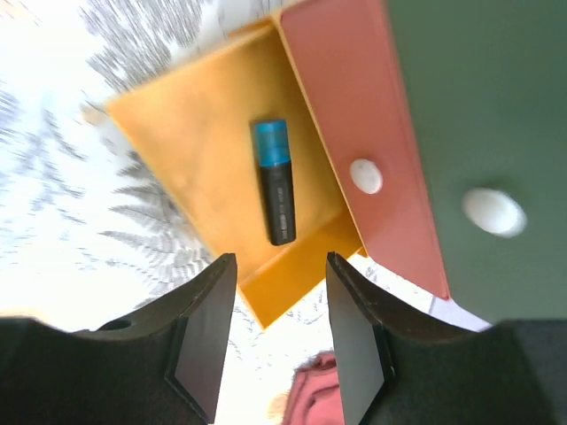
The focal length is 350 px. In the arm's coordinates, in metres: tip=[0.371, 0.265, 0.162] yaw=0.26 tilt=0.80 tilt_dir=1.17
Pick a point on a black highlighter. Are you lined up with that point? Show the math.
Black highlighter: at (276, 190)
Where the gripper would land if lowered vertically: (185, 200)
Offset right in the image: about 0.068 m
Offset up in the image: about 0.004 m
Image right, in the arm's axes = (cos(yaw), sin(yaw)) = (cos(0.26), sin(0.26)) = (0.966, 0.257)
Image up, in the arm's axes = (-sin(yaw), cos(yaw)) = (-0.257, 0.966)
Move = offset right * image right + offset up * image up = 0.068 * (0.966, 0.257) + 0.004 * (-0.257, 0.966) = (0.065, 0.021) m
Goal = tip + move = (0.371, 0.265) + (0.065, 0.021) = (0.436, 0.286) m
Distance to move = sqrt(0.065^2 + 0.021^2) = 0.068 m
Lined up (within 0.02 m)? 0.068 >= 0.02, so no
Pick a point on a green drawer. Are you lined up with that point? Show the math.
Green drawer: at (478, 106)
Where the gripper would land if lowered vertically: (185, 200)
Offset right in the image: about 0.055 m
Offset up in the image: about 0.063 m
Image right, in the arm's axes = (cos(yaw), sin(yaw)) = (cos(0.26), sin(0.26)) = (0.966, 0.257)
Image up, in the arm's axes = (-sin(yaw), cos(yaw)) = (-0.257, 0.966)
Move = offset right * image right + offset up * image up = 0.055 * (0.966, 0.257) + 0.063 * (-0.257, 0.966) = (0.037, 0.075) m
Goal = tip + move = (0.371, 0.265) + (0.037, 0.075) = (0.408, 0.340) m
Distance to move = sqrt(0.037^2 + 0.075^2) = 0.084 m
Lined up (within 0.02 m)? 0.084 >= 0.02, so no
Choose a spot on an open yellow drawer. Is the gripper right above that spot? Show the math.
Open yellow drawer: at (182, 146)
Where the gripper would land if lowered vertically: (185, 200)
Offset right in the image: about 0.000 m
Offset up in the image: about 0.040 m
Image right, in the arm's axes = (cos(yaw), sin(yaw)) = (cos(0.26), sin(0.26)) = (0.966, 0.257)
Image up, in the arm's axes = (-sin(yaw), cos(yaw)) = (-0.257, 0.966)
Move = offset right * image right + offset up * image up = 0.000 * (0.966, 0.257) + 0.040 * (-0.257, 0.966) = (-0.010, 0.039) m
Goal = tip + move = (0.371, 0.265) + (-0.010, 0.039) = (0.361, 0.304) m
Distance to move = sqrt((-0.010)^2 + 0.039^2) = 0.040 m
Lined up (within 0.02 m)? 0.040 >= 0.02, so no
